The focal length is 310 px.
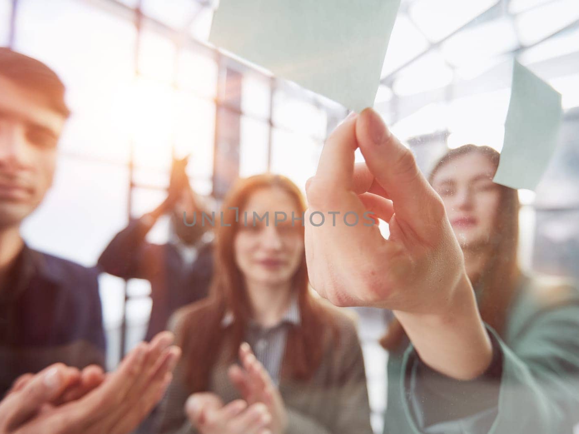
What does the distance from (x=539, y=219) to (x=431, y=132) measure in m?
0.22

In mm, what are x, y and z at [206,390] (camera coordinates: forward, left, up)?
(616, 165, -344)

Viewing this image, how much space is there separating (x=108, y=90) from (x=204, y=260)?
36 centimetres

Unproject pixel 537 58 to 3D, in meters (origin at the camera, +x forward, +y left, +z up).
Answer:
(0.42, -0.32, 0.21)

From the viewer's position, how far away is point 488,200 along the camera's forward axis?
0.37 m

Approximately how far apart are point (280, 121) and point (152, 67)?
24 centimetres

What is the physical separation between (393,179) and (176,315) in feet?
1.74

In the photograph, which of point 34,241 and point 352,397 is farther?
point 352,397

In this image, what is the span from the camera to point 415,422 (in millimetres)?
411

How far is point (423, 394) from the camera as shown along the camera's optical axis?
403 millimetres

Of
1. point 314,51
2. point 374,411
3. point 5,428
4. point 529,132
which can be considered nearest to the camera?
point 314,51

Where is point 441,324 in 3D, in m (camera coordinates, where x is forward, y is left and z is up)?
(0.35, -0.17, -0.12)

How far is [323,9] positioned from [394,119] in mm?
195

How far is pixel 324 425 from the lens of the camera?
62 cm

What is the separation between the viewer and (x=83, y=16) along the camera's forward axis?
0.51 m

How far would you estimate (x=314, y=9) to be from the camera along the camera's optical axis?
0.84 feet

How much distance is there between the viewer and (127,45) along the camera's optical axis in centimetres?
53

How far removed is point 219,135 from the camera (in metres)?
0.60

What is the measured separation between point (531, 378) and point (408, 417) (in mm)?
178

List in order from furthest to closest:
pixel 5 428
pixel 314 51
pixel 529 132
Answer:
pixel 5 428
pixel 529 132
pixel 314 51

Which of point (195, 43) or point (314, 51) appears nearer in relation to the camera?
point (314, 51)

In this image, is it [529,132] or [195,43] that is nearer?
[529,132]

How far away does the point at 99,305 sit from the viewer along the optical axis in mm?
557
